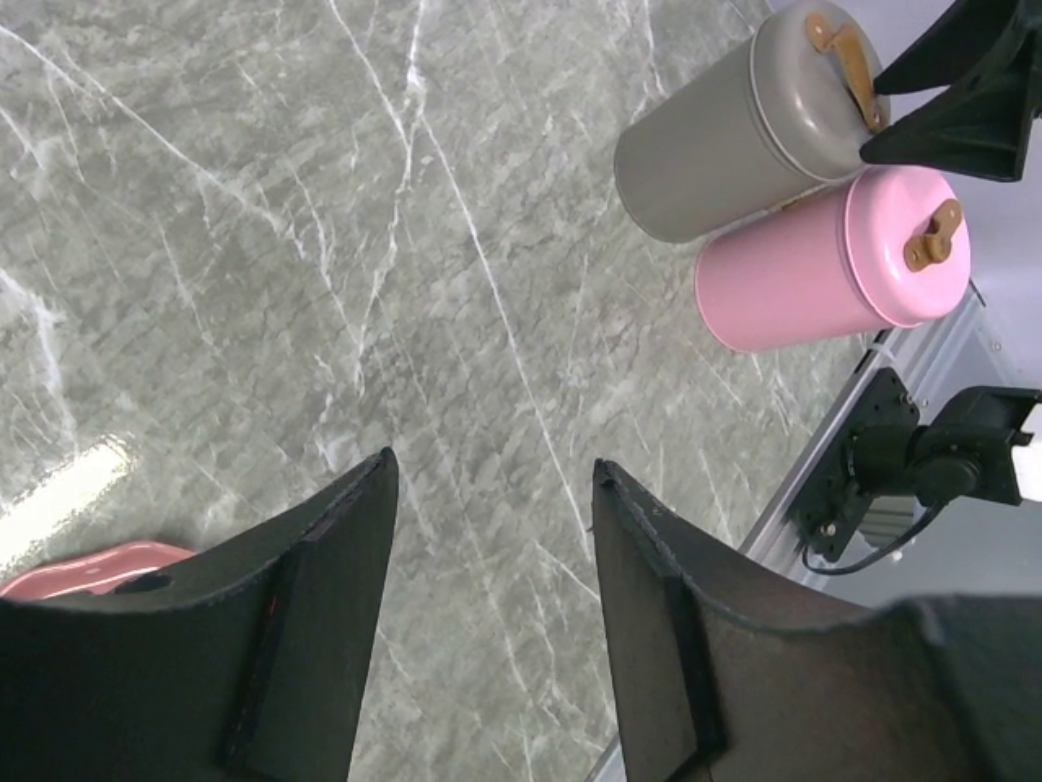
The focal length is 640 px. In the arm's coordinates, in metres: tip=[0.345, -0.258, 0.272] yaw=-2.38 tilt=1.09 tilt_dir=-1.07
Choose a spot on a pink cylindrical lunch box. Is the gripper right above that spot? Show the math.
Pink cylindrical lunch box: pixel (866, 256)
Where the gripper would land: (312, 480)
Offset right in the picture ≈ 0.294 m
Offset up in the picture ≈ 0.141 m
Picture right, in the arm's axes = (cos(yaw), sin(yaw)) = (cos(-2.38), sin(-2.38)) = (-0.724, -0.690)
Picture up, in the arm's axes = (-sin(yaw), cos(yaw)) = (0.690, -0.724)
Move = offset right × picture right + offset up × picture up = 0.294 × (-0.724, -0.690) + 0.141 × (0.690, -0.724) = (-0.116, -0.305) m
Target = tip + move = (0.345, -0.258) + (-0.116, -0.305) = (0.229, -0.563) m
Length of the move = √((-0.116)² + (-0.305)²) = 0.326 m
Lined up (within 0.02 m)? 0.326 ≥ 0.02, so no
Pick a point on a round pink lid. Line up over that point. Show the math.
Round pink lid: pixel (891, 202)
Where the gripper would land: (312, 480)
Offset right in the picture ≈ 0.304 m
Offset up in the picture ≈ 0.173 m
Picture right, in the arm's axes = (cos(yaw), sin(yaw)) = (cos(-2.38), sin(-2.38)) = (-0.724, -0.690)
Picture up, in the arm's axes = (-sin(yaw), cos(yaw)) = (0.690, -0.724)
Move = offset right × picture right + offset up × picture up = 0.304 × (-0.724, -0.690) + 0.173 × (0.690, -0.724) = (-0.101, -0.335) m
Target = tip + move = (0.345, -0.258) + (-0.101, -0.335) = (0.244, -0.593) m
Length of the move = √((-0.101)² + (-0.335)²) = 0.350 m
Lined up before moving (within 0.02 m)? 0.350 ≥ 0.02, so no
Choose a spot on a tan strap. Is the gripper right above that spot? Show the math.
Tan strap: pixel (844, 41)
Where the gripper would land: (312, 480)
Offset right in the picture ≈ 0.247 m
Offset up in the picture ≈ 0.252 m
Picture right, in the arm's axes = (cos(yaw), sin(yaw)) = (cos(-2.38), sin(-2.38)) = (-0.724, -0.690)
Picture up, in the arm's axes = (-sin(yaw), cos(yaw)) = (0.690, -0.724)
Move = offset right × picture right + offset up × picture up = 0.247 × (-0.724, -0.690) + 0.252 × (0.690, -0.724) = (-0.005, -0.353) m
Target = tip + move = (0.345, -0.258) + (-0.005, -0.353) = (0.340, -0.611) m
Length of the move = √((-0.005)² + (-0.353)²) = 0.353 m
Lined up (within 0.02 m)? 0.353 ≥ 0.02, so no
